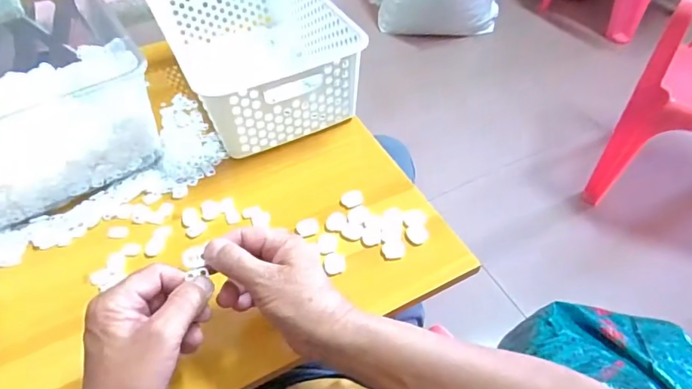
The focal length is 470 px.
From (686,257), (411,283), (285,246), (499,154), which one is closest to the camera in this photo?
(285,246)

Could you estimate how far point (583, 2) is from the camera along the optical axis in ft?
5.660

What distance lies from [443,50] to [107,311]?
1.592 m

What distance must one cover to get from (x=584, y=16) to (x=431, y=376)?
1.782 meters

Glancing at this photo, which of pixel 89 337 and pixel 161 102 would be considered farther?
pixel 161 102

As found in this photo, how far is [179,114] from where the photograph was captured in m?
0.643

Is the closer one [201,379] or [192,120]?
[201,379]

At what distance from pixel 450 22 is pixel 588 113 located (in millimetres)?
566

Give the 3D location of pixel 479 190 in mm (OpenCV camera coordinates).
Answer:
(333, -10, 1161)

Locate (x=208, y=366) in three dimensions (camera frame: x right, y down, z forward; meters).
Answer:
(-0.121, 0.152, 0.412)

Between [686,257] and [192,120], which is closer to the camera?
[192,120]

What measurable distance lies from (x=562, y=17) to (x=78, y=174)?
1.833 meters

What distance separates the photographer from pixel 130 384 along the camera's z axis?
30.3 cm

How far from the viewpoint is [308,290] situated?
348 mm

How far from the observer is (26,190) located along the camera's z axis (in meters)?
0.495

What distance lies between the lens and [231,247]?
36.5 centimetres

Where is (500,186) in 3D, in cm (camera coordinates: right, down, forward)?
(37.4, -1.9, 112.3)

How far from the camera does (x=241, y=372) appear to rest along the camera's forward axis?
0.411 metres

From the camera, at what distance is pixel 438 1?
1.537 meters

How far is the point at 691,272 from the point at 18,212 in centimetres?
153.6

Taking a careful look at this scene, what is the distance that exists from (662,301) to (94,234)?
148.6cm

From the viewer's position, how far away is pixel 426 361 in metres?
0.335

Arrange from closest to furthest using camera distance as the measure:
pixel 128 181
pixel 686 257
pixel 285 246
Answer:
1. pixel 285 246
2. pixel 128 181
3. pixel 686 257
